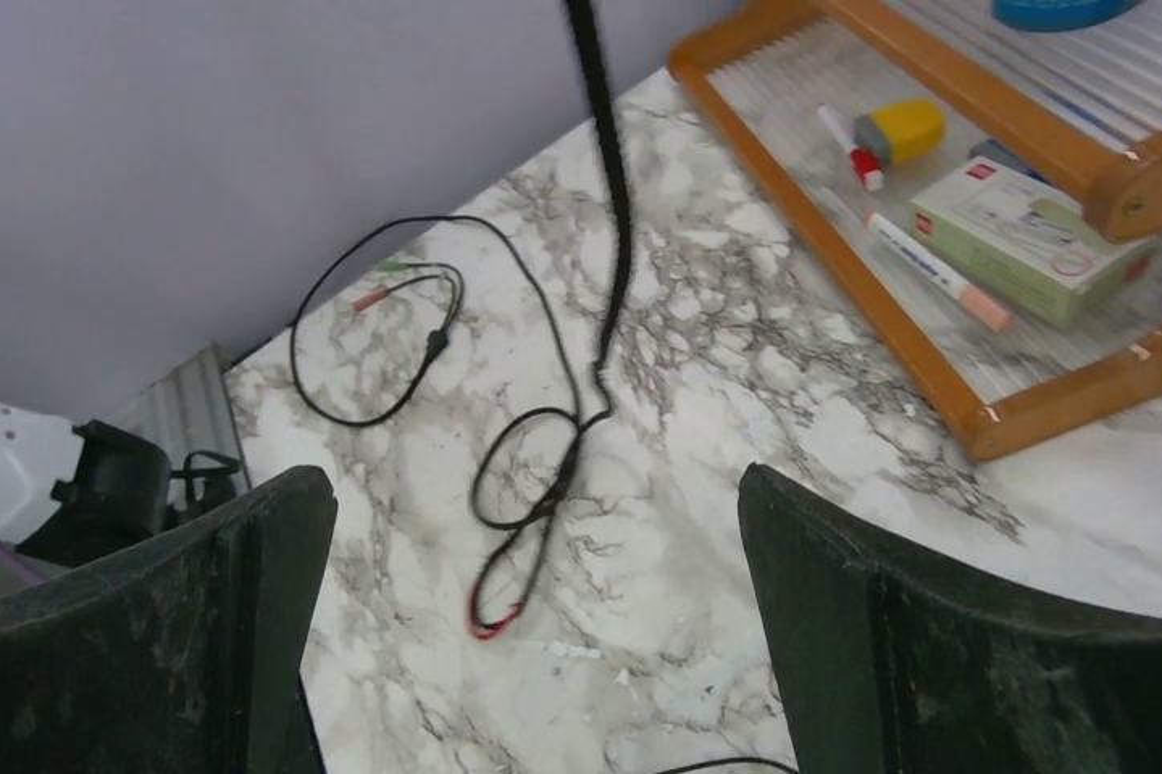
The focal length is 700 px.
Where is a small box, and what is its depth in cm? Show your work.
Location: (1024, 234)
Edge pixels: (927, 189), (1115, 291)
Apparent size = √((1115 − 927)² + (291 − 189)²) = 214 px
Physical size ≈ 11.4 cm
Depth = focal length × physical size / apparent size = 700 × 11.4 / 214 = 37.3 cm
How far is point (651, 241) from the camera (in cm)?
57.4
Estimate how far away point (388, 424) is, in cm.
56.0
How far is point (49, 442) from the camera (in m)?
0.411
